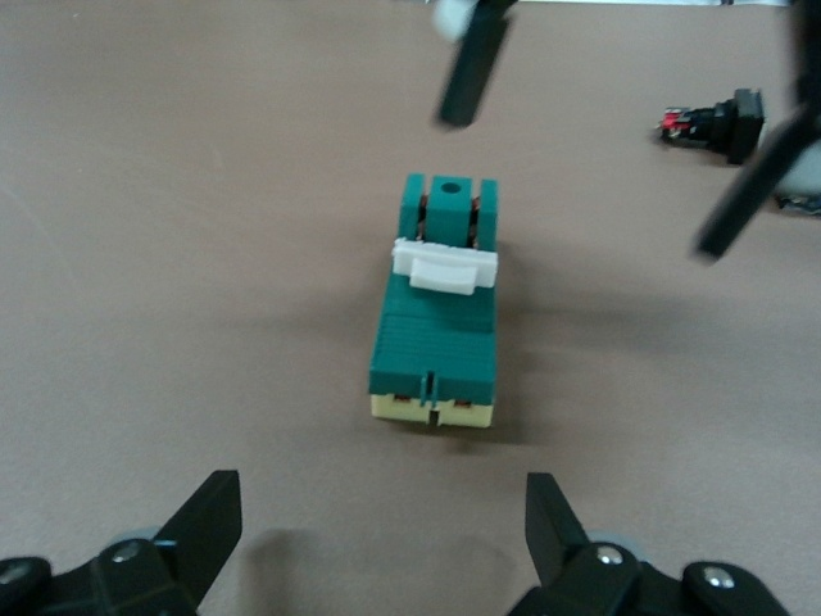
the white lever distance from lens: 0.177 m
